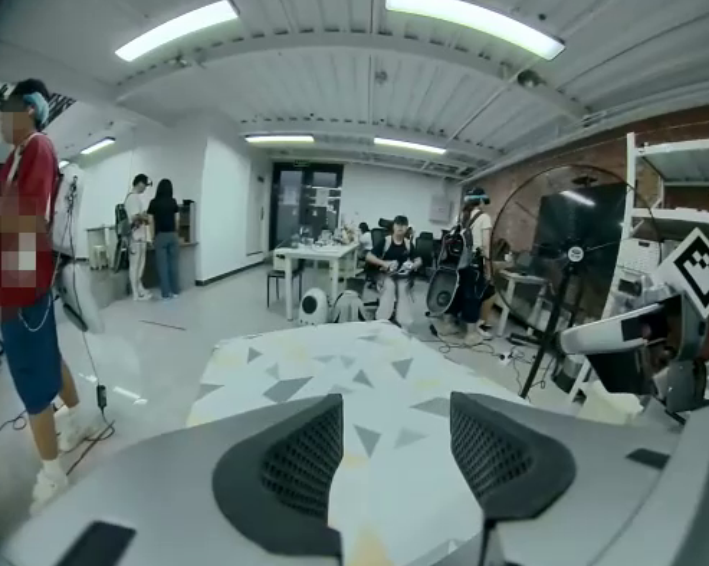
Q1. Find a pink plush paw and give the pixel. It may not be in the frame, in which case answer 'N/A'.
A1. N/A

Q2. In terms of depth, which comes first from the camera: the cloth located at 347,378 or the point at 217,141? Tell me briefly. It may not be in the frame, in which case answer 'N/A'.
A2. The cloth located at 347,378, I think.

